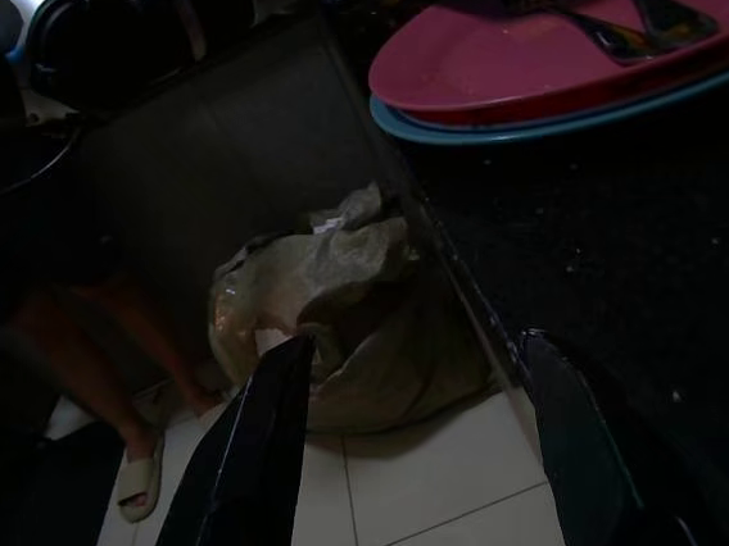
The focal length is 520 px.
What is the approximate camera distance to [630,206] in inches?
6.14

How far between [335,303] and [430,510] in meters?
0.435

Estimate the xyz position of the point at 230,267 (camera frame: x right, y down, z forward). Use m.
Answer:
(-0.273, -0.013, 1.064)

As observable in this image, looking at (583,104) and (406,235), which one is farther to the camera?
(406,235)

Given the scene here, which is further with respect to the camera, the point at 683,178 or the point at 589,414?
the point at 683,178

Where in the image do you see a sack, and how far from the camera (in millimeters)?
(342, 300), 910 millimeters

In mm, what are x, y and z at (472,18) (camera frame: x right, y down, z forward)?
(66, -155, 310)

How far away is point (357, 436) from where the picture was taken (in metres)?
1.163

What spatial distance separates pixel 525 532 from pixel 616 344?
88.6 centimetres

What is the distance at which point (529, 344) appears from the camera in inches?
4.40

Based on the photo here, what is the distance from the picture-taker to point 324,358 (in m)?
0.930

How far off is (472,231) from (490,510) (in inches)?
34.64

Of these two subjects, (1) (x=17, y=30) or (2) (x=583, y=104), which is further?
(1) (x=17, y=30)

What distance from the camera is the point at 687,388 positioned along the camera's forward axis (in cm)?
10.6

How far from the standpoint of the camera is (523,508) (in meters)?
0.900

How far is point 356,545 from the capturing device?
38.65 inches

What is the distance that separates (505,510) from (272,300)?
560 millimetres

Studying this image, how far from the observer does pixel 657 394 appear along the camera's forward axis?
0.108 m
